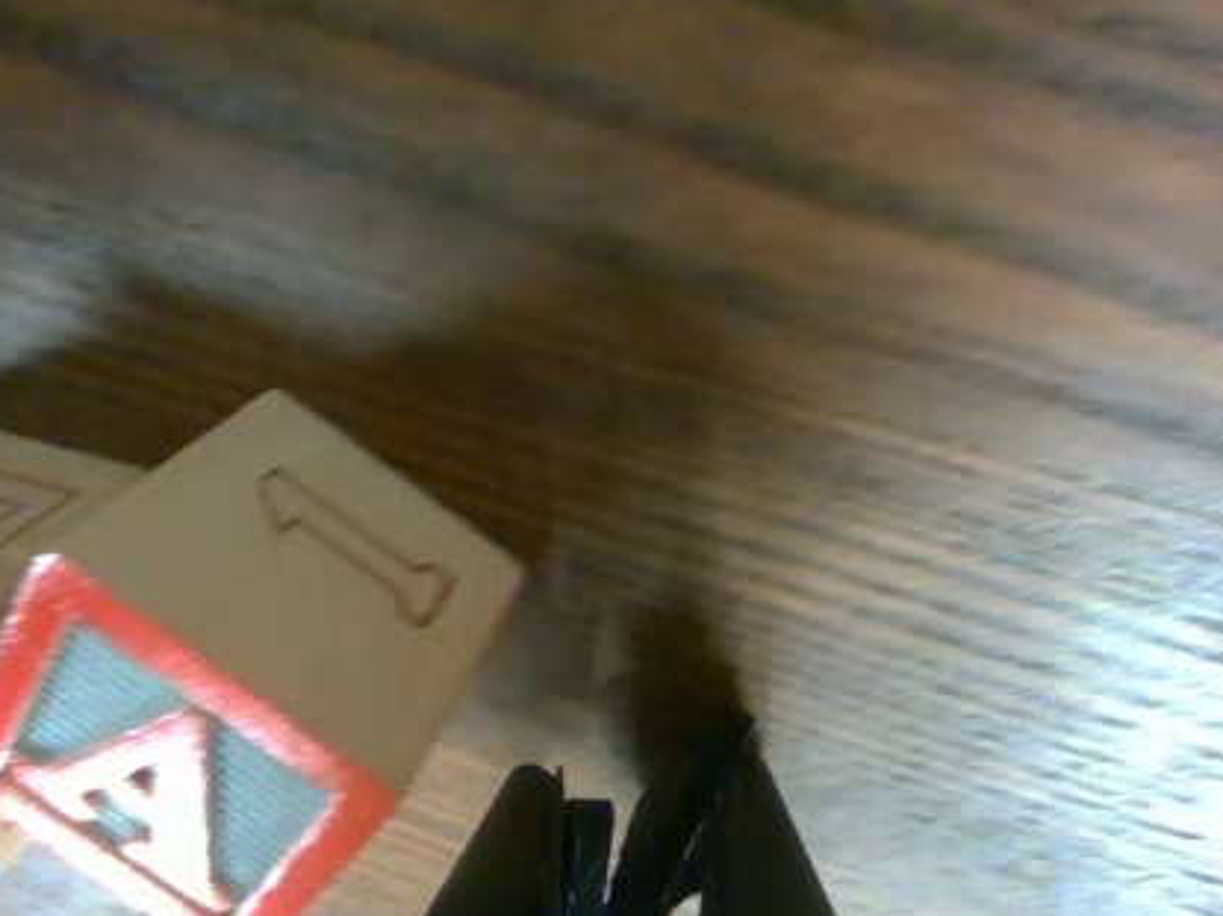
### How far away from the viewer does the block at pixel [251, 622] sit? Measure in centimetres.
7.1 centimetres

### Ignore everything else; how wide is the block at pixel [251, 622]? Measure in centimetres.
3.0 centimetres

